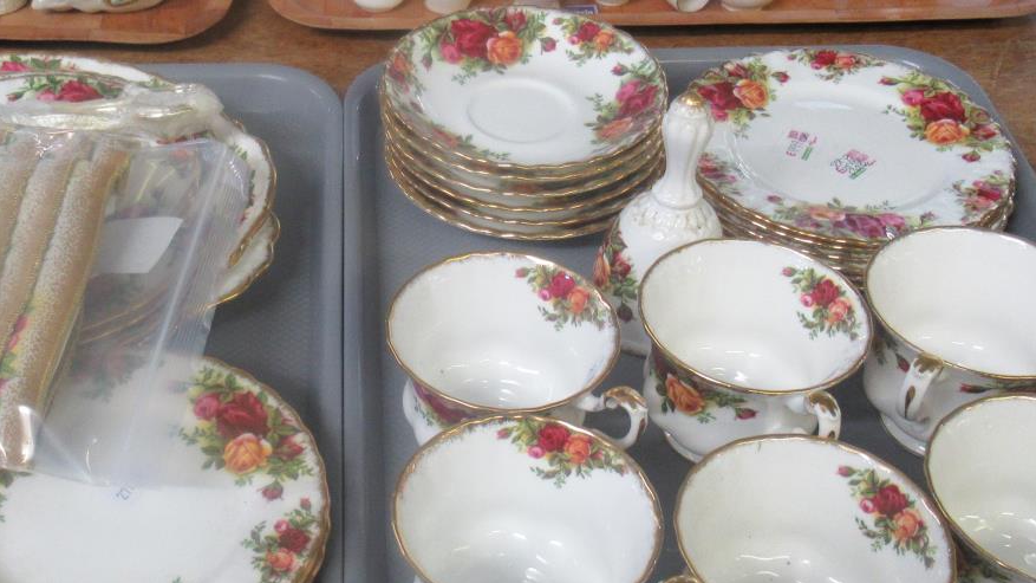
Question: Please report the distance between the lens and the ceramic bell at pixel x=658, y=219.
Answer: Approx. 590 mm.

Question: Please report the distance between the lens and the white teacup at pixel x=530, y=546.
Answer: Approx. 540 mm.

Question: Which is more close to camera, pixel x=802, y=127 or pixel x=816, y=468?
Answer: Pixel x=816, y=468.

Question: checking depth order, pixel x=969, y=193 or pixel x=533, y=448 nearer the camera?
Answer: Pixel x=533, y=448.

